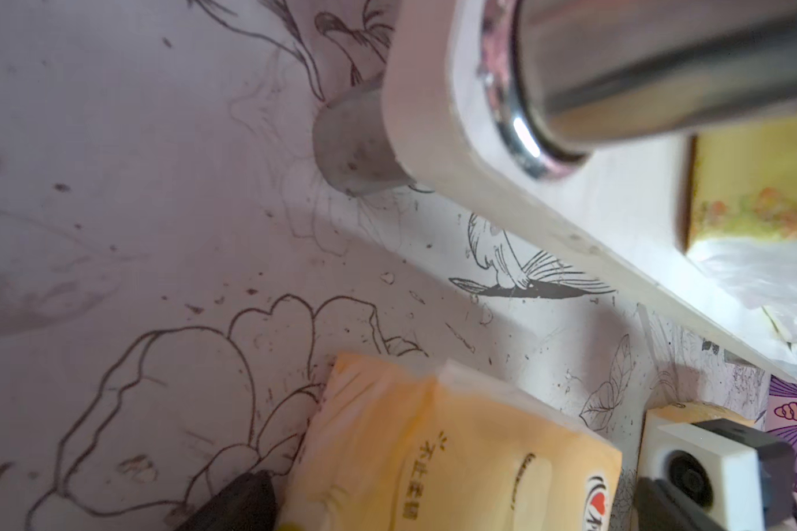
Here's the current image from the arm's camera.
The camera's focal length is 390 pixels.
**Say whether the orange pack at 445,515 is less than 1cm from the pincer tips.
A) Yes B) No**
B) No

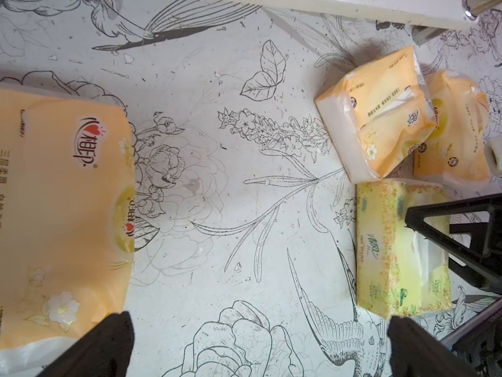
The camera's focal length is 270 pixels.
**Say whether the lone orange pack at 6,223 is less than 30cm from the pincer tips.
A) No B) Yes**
B) Yes

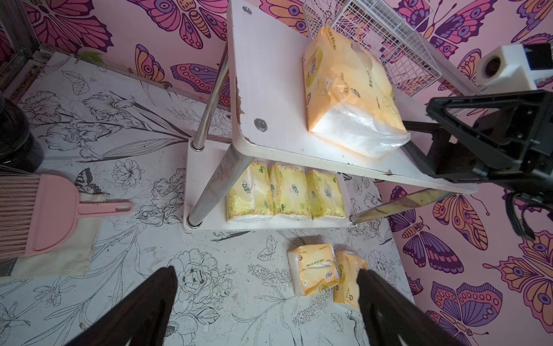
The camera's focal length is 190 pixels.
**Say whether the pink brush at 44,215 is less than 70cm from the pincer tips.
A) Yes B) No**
A) Yes

